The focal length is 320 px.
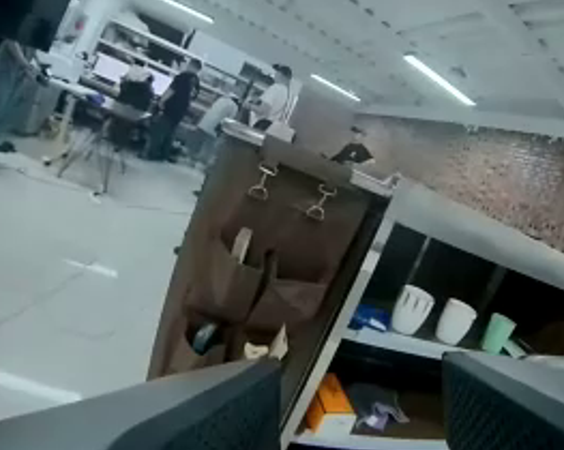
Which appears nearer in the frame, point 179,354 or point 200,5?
point 179,354

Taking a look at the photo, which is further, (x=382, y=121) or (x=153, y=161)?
(x=382, y=121)

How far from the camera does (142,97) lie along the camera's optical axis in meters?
3.87

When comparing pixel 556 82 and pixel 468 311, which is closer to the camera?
pixel 468 311

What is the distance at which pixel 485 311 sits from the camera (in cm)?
103.6

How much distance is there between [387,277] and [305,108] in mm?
4036

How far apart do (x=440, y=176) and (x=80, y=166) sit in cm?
443.6

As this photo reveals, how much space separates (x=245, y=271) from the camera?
0.53 meters

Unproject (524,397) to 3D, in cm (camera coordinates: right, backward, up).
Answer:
(5.8, -6.3, -4.6)

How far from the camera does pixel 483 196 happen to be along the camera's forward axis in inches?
140.40

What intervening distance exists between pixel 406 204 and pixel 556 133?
12.389 ft

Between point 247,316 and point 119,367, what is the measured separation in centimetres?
92.9

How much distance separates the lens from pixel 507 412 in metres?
0.07

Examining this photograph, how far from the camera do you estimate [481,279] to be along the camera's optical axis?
3.399ft

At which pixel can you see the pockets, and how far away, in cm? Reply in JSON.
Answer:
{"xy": [264, 271], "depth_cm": 54.9}

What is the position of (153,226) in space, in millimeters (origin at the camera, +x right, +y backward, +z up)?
(-1016, -2557, -20)

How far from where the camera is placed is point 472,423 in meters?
0.09

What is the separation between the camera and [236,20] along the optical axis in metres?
4.18
